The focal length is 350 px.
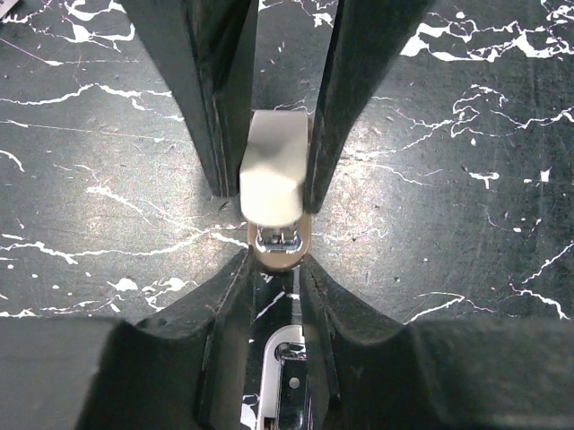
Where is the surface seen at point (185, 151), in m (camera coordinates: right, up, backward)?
(-0.046, 0.031, -0.168)

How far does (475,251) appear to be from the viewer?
17.6 centimetres

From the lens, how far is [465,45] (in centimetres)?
18.9

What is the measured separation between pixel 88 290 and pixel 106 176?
0.174ft

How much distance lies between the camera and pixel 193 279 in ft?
0.53

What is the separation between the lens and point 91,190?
16.2cm

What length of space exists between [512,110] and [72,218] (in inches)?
9.04

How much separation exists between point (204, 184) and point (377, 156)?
0.09 m

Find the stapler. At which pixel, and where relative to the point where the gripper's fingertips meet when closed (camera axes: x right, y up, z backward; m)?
(284,381), offset (0.004, -0.055, -0.007)

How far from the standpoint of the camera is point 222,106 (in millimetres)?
86

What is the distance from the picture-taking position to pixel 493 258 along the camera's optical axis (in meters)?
0.18

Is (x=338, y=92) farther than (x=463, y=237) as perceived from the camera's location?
No

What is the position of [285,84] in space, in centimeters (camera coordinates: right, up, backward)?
(0.3, 6.7, -17.7)

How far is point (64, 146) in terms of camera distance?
0.537ft

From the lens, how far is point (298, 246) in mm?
140

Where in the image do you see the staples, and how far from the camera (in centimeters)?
(272, 166), 11.1 centimeters

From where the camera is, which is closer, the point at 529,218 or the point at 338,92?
the point at 338,92

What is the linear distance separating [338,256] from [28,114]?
0.530 feet

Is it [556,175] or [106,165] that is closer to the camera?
[106,165]
